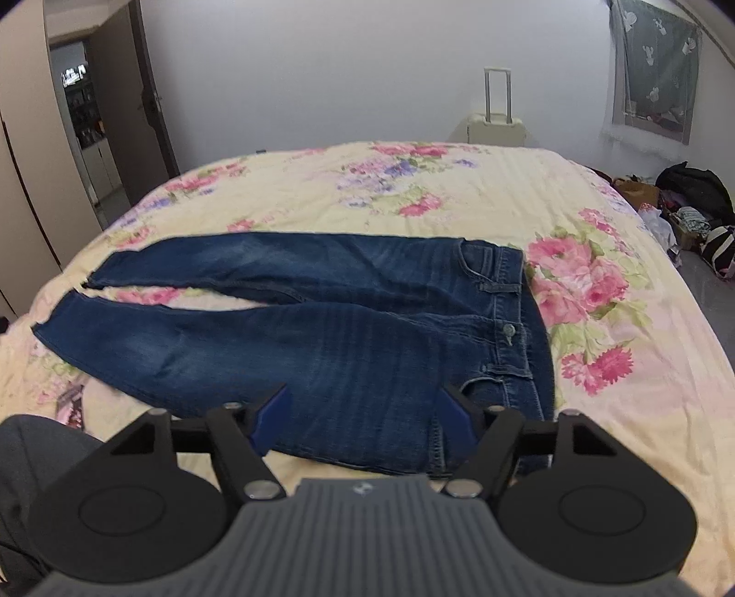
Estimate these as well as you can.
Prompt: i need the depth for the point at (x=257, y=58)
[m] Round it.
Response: 1.9

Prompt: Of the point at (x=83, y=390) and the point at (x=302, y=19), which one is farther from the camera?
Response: point at (x=302, y=19)

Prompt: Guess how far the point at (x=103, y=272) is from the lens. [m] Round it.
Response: 0.7

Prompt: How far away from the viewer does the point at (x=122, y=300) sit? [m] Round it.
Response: 0.6

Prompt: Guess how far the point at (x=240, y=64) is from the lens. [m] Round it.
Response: 2.0

